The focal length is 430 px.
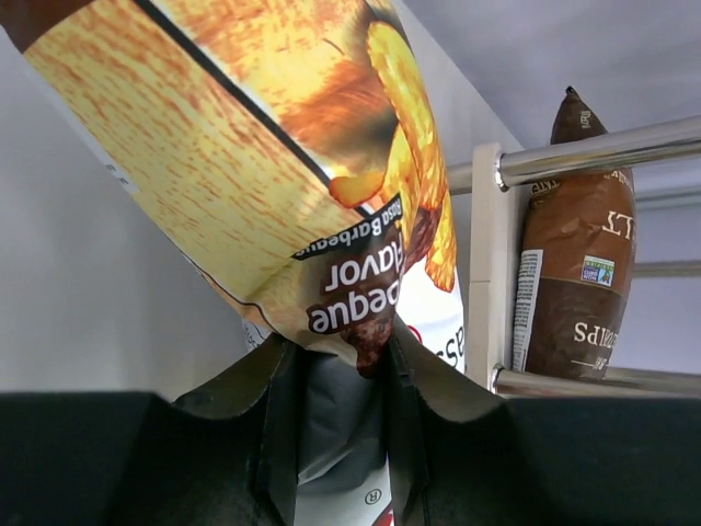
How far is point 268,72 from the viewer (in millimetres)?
80

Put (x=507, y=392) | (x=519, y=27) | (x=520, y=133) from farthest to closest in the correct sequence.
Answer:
(x=520, y=133) > (x=519, y=27) > (x=507, y=392)

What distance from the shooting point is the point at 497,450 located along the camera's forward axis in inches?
1.62

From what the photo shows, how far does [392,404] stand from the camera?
0.10 m

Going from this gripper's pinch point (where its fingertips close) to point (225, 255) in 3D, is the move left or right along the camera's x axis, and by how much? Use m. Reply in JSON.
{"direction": "left", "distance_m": 0.026}

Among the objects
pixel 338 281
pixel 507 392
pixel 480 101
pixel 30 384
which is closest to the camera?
pixel 338 281

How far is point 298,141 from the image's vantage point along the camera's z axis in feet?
0.28

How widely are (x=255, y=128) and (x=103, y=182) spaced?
0.11 metres

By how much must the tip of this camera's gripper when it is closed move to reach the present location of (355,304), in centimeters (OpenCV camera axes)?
(0.3, -1.1, -4.9)

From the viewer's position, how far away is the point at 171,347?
0.590 ft

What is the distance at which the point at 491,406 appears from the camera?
0.233 feet

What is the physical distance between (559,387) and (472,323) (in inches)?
2.59

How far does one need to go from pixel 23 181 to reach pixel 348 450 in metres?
0.14

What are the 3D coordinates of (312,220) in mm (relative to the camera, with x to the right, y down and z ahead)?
(-8, -10, 91)

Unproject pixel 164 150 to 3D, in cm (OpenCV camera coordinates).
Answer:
(-3.6, -2.2, 8.2)

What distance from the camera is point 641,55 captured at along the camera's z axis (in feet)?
1.37

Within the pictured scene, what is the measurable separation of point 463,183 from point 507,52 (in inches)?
7.46

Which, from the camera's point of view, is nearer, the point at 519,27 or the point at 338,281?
the point at 338,281

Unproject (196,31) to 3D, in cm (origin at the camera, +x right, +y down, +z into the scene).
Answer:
(-2.7, -4.1, 7.3)

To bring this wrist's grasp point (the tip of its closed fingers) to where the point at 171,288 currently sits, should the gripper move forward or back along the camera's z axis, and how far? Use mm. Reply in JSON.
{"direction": "forward", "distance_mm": 32}

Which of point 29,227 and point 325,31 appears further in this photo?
point 29,227

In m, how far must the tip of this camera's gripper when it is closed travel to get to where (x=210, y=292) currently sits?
0.08

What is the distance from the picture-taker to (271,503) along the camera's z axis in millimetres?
71

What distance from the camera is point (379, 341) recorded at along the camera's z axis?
0.11m

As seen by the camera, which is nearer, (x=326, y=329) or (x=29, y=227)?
(x=326, y=329)

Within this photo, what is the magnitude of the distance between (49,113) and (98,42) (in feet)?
0.33

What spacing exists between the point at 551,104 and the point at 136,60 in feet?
1.76
